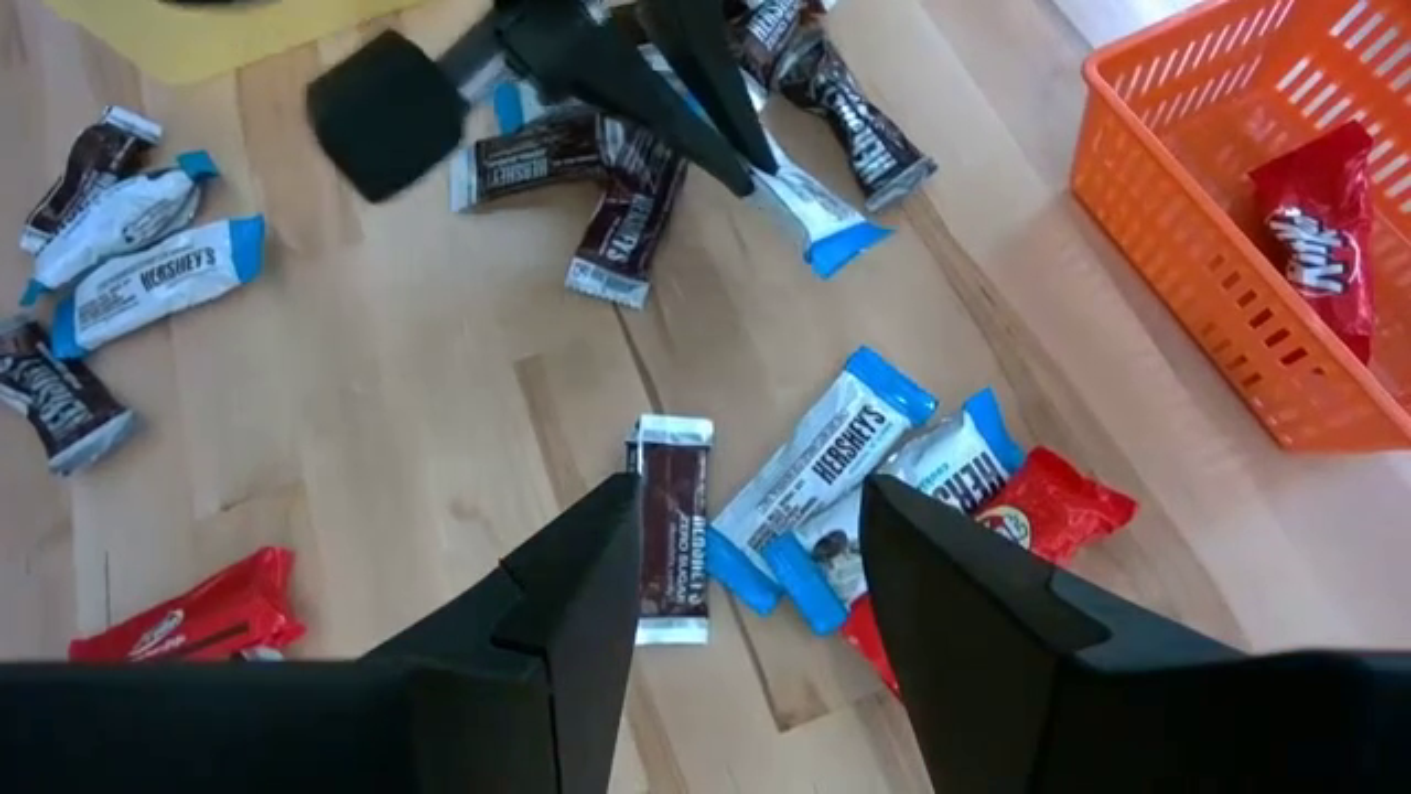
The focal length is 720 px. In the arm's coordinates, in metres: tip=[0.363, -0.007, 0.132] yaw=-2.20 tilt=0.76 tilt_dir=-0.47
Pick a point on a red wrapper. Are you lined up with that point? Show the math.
Red wrapper: pixel (1312, 210)
Where the gripper would land, going straight down: (791, 603)
Gap right in the picture ≈ 0.181 m
Gap up in the picture ≈ 0.125 m
Picture right, in the arm's axes = (cos(yaw), sin(yaw)) = (cos(-2.20), sin(-2.20)) = (-0.589, -0.808)
Picture up, in the arm's axes = (-sin(yaw), cos(yaw)) = (0.808, -0.589)
Move = gap right × picture right + gap up × picture up = 0.181 × (-0.589, -0.808) + 0.125 × (0.808, -0.589) = (-0.006, -0.220) m
Goal = tip + move = (0.363, -0.007) + (-0.006, -0.220) = (0.357, -0.227) m
Length of the move = √((-0.006)² + (-0.220)²) = 0.220 m
Lined up (within 0.02 m)? 0.220 ≥ 0.02, so no
